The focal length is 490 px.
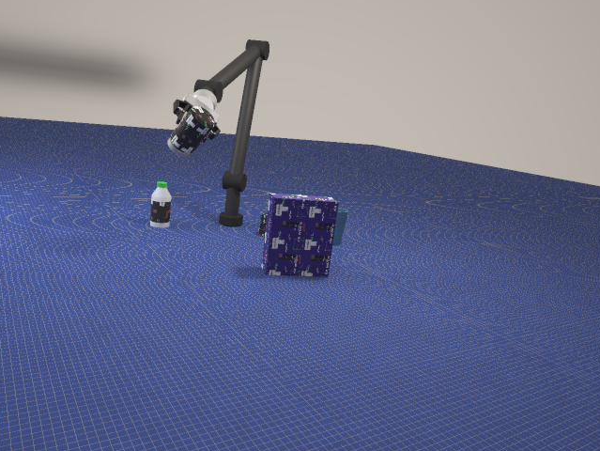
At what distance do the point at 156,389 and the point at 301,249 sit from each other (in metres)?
0.59

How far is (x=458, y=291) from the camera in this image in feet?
4.14

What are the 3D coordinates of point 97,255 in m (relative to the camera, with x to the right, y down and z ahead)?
(-0.499, 0.073, 1.193)

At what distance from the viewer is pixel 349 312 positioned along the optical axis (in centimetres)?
104.2

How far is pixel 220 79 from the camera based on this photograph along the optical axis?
1440 millimetres

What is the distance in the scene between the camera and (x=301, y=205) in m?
1.18

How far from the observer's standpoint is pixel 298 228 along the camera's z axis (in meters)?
1.20

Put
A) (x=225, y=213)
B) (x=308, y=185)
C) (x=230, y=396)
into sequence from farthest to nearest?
(x=308, y=185) → (x=225, y=213) → (x=230, y=396)

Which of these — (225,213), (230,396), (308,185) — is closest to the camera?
(230,396)

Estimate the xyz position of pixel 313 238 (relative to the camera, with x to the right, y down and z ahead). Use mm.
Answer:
(32, 31, 1211)

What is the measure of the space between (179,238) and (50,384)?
30.75 inches

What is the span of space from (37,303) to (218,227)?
2.438ft

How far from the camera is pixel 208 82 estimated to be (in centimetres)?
140.2

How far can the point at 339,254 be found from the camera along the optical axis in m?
1.46

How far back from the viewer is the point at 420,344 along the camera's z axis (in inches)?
36.82

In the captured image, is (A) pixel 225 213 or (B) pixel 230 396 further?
(A) pixel 225 213

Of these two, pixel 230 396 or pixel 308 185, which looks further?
pixel 308 185

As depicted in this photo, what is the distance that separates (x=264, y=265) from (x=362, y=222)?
0.80m

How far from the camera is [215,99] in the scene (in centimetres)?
135.3

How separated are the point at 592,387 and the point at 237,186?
3.596ft

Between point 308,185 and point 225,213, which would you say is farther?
point 308,185

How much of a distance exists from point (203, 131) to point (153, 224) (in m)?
0.45

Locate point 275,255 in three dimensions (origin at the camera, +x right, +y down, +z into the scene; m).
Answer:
(-0.060, 0.072, 1.197)
